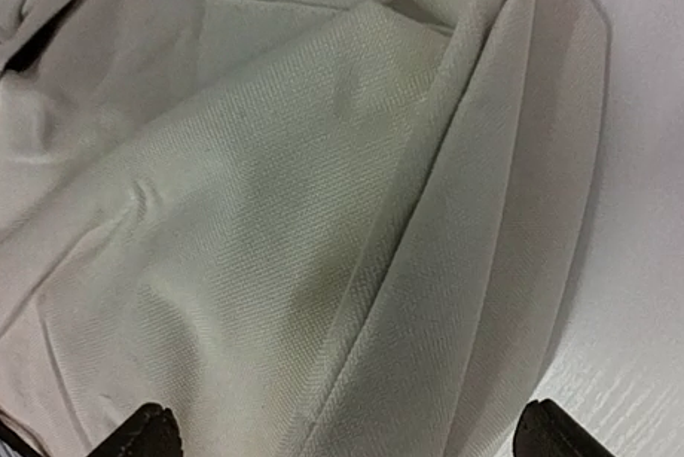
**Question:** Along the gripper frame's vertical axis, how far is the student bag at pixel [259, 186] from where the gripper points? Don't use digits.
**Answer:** up: thirty millimetres

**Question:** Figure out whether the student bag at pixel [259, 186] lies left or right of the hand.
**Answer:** left

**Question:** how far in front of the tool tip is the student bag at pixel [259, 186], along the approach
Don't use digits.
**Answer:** forty-six millimetres

